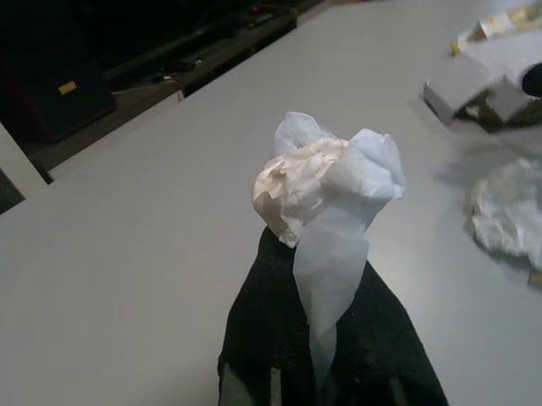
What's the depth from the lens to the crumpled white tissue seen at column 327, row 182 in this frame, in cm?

6.7 centimetres

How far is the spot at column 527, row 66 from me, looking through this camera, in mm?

318 millimetres

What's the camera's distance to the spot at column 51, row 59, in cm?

84.7 centimetres

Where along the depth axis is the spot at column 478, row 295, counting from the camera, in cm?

20.8 centimetres

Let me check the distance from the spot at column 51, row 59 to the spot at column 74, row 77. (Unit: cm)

6.1 centimetres

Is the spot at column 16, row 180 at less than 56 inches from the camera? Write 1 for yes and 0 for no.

1

